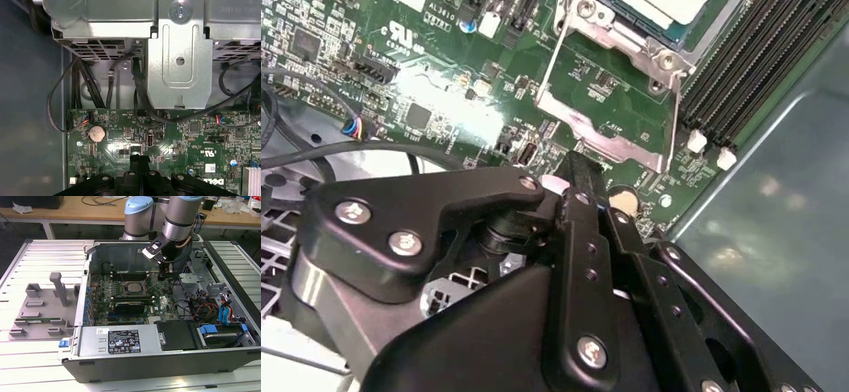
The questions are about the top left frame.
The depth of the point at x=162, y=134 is 206 millimeters.
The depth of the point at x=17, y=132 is 117 millimeters.
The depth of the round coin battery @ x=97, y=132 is 201 millimeters.
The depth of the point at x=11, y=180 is 112 millimeters.
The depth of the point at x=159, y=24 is 120 millimeters.
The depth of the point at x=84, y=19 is 121 millimeters.
